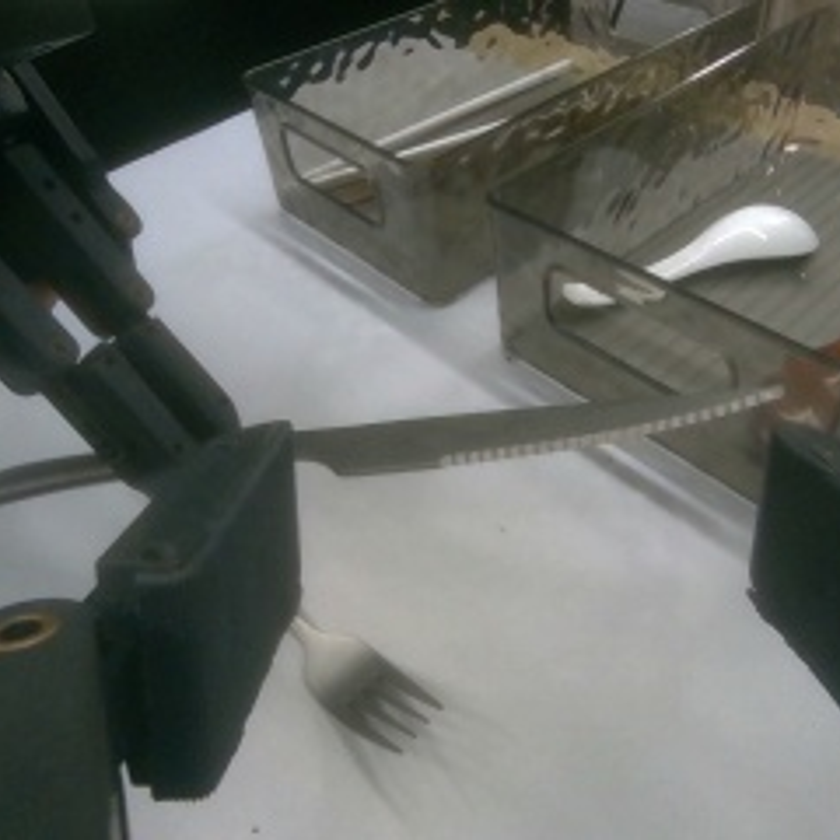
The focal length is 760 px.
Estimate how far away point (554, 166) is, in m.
0.315
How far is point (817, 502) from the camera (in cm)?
8.6
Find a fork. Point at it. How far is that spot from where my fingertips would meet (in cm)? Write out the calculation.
Where the fingertips would meet: pixel (518, 465), depth ≈ 11.2 cm
Fork: pixel (358, 684), depth ≈ 24.2 cm
Forward = object depth - fingertip depth = 24.2 - 11.2 = 13.0 cm
Right of the fingertips ≈ -4.0 cm
Down from the fingertips ≈ 7.7 cm
Total distance = √(forward² + right² + down²) = √(13.0² + (-4.0)² + 7.7²) = 15.6 cm
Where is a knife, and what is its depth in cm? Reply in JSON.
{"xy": [491, 435], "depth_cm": 17.3}
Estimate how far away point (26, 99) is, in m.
0.192
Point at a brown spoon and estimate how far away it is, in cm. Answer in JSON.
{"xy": [817, 383], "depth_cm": 22.4}
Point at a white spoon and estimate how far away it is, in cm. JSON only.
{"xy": [761, 232], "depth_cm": 35.9}
